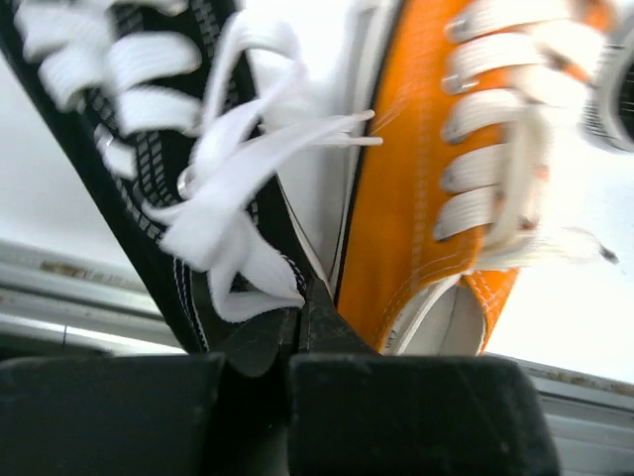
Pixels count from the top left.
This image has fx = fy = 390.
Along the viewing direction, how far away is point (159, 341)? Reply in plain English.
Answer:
The z-distance from the camera to point (159, 341) is 8.4 in.
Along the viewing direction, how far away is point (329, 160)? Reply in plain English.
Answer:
The z-distance from the camera to point (329, 160) is 7.1 in.
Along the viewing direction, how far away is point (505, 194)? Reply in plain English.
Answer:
The z-distance from the camera to point (505, 194) is 4.7 in.
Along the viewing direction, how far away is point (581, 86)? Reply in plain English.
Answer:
The z-distance from the camera to point (581, 86) is 4.8 in.
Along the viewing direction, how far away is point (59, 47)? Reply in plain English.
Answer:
The z-distance from the camera to point (59, 47) is 4.5 in.
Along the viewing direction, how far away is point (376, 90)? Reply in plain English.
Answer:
The z-distance from the camera to point (376, 90) is 6.0 in.
